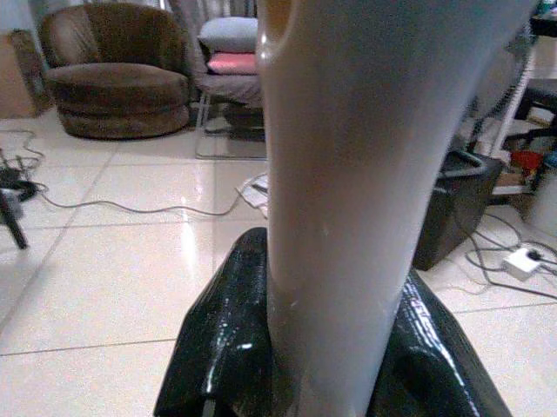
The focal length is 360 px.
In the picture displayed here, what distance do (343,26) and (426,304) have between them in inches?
1.84

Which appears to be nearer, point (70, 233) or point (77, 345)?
point (77, 345)

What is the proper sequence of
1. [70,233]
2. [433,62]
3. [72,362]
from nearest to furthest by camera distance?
[433,62], [72,362], [70,233]

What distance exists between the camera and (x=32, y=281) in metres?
0.986

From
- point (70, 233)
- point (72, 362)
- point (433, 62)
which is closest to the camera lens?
point (433, 62)

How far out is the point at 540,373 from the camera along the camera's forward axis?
2.723ft

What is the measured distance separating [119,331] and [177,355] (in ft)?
3.085

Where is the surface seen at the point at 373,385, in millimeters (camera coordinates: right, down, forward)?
(16, 31, 62)

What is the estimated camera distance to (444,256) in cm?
114.5

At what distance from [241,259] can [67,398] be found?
890mm

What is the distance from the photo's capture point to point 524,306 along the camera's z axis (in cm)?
99.8

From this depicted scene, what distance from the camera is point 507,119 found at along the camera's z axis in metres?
1.214

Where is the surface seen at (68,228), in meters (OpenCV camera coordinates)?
(-0.724, 0.066, 1.189)

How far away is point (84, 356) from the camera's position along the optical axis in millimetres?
812

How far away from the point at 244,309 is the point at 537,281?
4.332ft

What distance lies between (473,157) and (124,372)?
114.4 cm

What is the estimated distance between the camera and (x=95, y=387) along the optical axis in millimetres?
757

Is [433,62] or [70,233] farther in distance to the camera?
[70,233]

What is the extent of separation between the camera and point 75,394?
741 millimetres

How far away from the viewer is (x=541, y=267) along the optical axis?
1.145 m

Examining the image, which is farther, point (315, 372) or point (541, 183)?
point (541, 183)

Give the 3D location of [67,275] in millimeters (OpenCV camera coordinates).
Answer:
(-617, 191, 1009)
